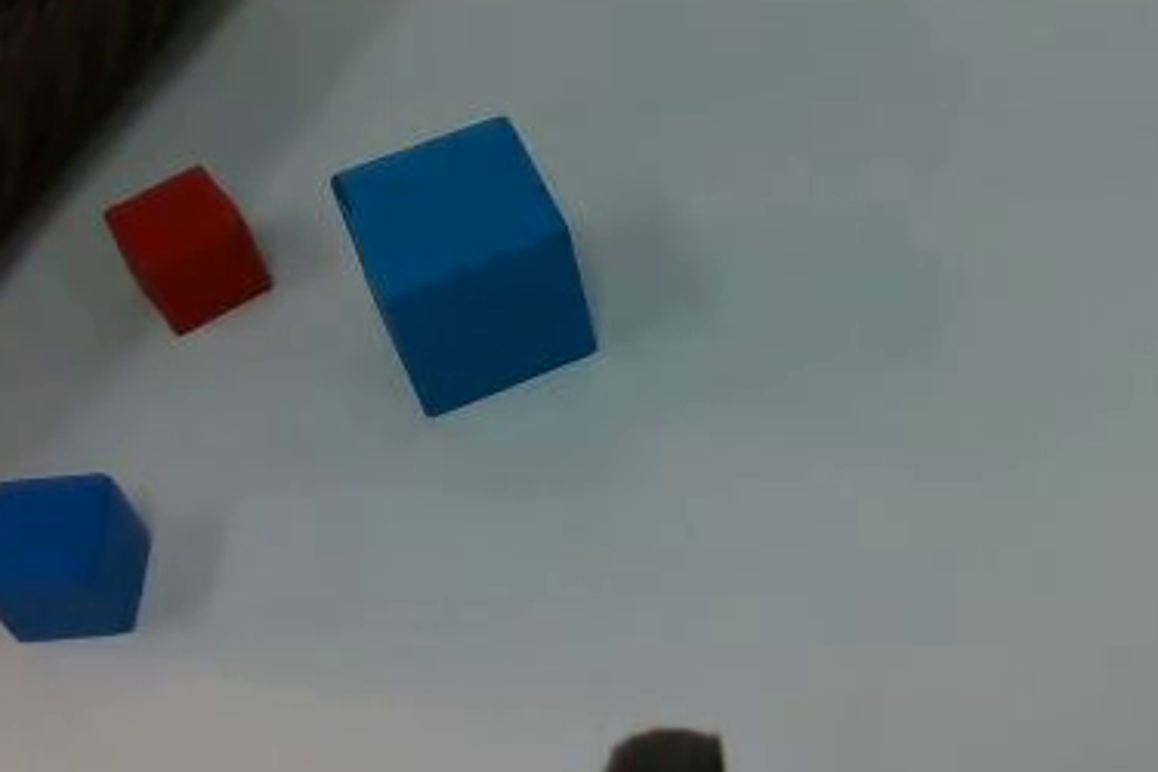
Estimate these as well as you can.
Q: Estimate the camera's range to the small blue cube at (x=66, y=554). No need to be exact.
A: 441 mm.
Q: Does the big blue cube at (x=464, y=264) have a width larger than 30 mm? True or false?
A: True.
Q: What would you say the width of the small red cube at (x=186, y=245) is? No need to be exact.
A: 32 mm.
Q: Tell me the distance between the small blue cube at (x=66, y=554) and the small red cube at (x=186, y=245). No need to be exact.
A: 99 mm.
Q: From where this photo was taken, how far away is the big blue cube at (x=464, y=264)? No need to be exact.
A: 465 mm.
